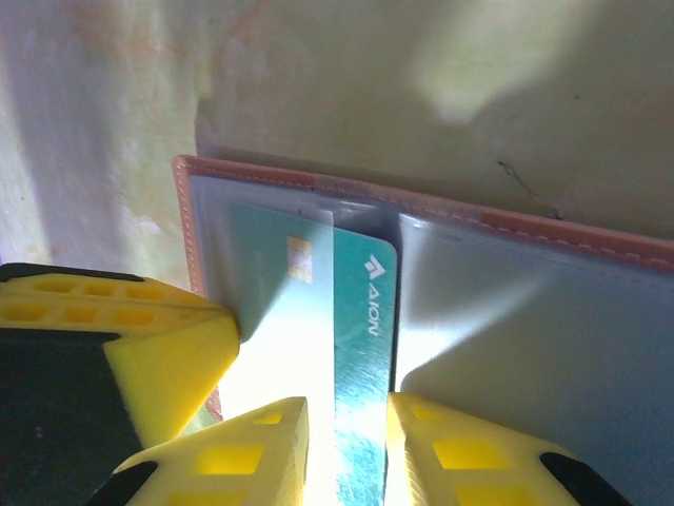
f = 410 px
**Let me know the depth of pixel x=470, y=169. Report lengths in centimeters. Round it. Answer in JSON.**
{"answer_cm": 7}

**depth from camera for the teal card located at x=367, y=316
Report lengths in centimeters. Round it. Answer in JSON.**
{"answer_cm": 10}

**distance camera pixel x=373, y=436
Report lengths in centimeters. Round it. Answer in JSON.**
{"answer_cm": 11}

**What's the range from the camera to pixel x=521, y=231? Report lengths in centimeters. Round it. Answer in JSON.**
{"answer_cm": 7}

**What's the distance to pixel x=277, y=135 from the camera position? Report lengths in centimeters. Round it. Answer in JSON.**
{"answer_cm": 11}

